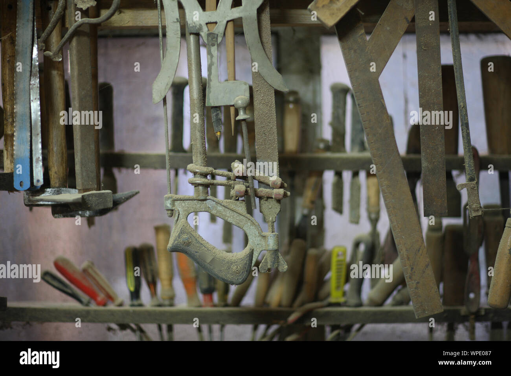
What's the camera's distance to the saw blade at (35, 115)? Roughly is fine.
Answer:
0.97 meters
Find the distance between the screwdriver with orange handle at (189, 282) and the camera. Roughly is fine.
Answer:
1.10 meters
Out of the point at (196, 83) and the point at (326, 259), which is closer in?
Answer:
the point at (196, 83)
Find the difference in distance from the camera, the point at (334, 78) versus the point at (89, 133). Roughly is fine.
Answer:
0.15 meters
